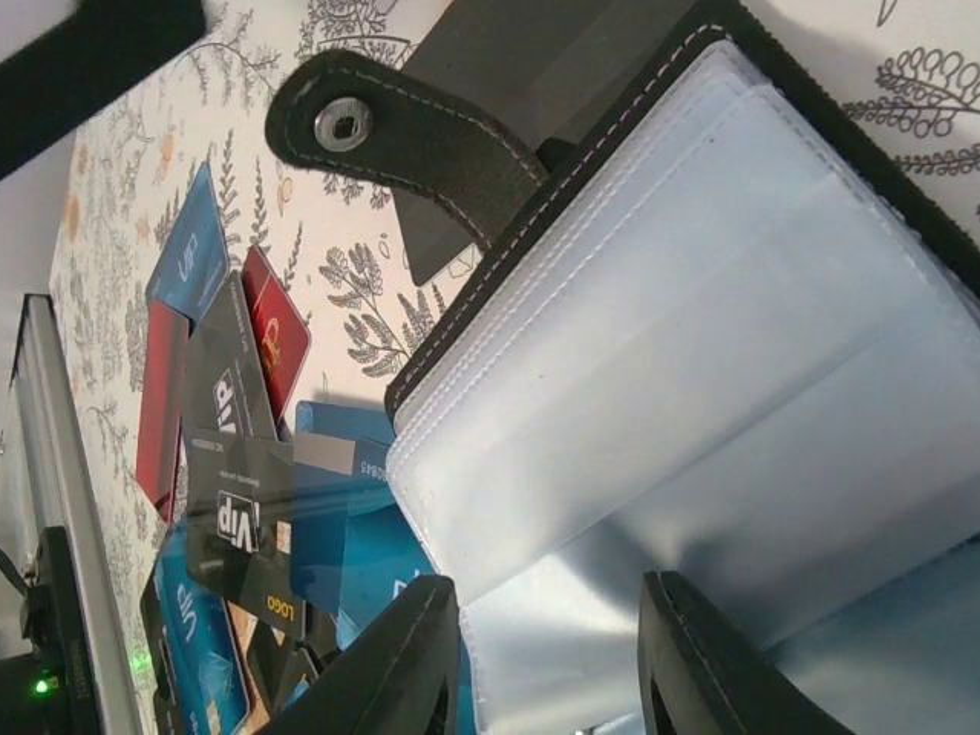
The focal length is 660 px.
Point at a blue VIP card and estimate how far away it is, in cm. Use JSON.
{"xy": [192, 264], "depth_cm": 25.6}
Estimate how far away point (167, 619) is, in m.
0.260
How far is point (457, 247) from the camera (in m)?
0.141
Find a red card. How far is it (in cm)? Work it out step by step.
Location: (170, 328)
Edge pixels: (153, 504), (170, 308)
Size in pixels = √((170 - 153)² + (504 - 308)²) = 197 px
True size ≈ 8.5 cm
Distance from the camera = focal length · true size / size in pixels = 660 · 8.5 / 197 = 28.5 cm
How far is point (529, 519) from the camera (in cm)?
10.7
